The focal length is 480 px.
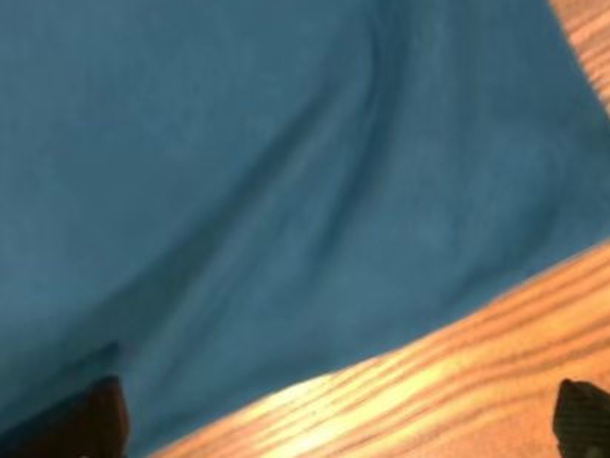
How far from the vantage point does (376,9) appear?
184 millimetres

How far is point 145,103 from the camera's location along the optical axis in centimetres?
21.7

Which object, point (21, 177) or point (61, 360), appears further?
point (61, 360)

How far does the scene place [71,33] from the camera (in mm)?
212

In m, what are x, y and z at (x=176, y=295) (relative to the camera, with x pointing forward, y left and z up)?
(0.249, 0.064, -0.034)

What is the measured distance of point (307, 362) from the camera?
0.253 metres

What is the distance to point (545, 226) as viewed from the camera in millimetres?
204

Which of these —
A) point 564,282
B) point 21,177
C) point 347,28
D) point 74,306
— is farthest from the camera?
point 74,306

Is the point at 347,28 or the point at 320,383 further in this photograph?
the point at 320,383

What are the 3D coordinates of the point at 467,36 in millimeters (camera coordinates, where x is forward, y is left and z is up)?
(181, -63, 75)

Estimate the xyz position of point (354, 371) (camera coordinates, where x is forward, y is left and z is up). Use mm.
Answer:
(250, -26, -74)

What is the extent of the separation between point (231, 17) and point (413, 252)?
0.418ft

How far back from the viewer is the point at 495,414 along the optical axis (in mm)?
245

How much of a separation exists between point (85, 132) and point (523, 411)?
0.838 feet

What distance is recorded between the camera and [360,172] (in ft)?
0.680

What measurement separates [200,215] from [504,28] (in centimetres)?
15.4

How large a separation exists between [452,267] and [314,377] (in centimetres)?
9.5

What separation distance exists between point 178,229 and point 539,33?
17.9 cm

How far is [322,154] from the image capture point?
20.9 cm

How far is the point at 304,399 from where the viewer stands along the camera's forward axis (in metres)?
0.263

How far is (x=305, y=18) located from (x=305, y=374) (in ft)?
0.568

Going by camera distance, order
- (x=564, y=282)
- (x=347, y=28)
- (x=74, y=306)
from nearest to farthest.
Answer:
(x=347, y=28), (x=564, y=282), (x=74, y=306)

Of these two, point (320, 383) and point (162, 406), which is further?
point (162, 406)
